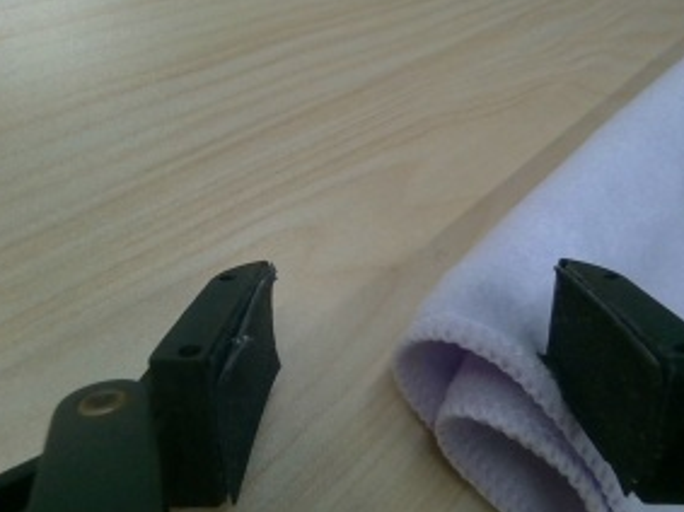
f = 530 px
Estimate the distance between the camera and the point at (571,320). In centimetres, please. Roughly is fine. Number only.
9
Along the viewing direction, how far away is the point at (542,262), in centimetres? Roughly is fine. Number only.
12
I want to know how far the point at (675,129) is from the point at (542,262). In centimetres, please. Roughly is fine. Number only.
10
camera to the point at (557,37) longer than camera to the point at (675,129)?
yes
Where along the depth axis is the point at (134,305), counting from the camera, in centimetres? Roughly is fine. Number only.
12
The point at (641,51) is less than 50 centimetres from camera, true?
yes
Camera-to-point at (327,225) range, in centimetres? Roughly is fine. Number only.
14
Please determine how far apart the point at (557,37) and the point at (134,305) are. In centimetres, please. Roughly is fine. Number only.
20
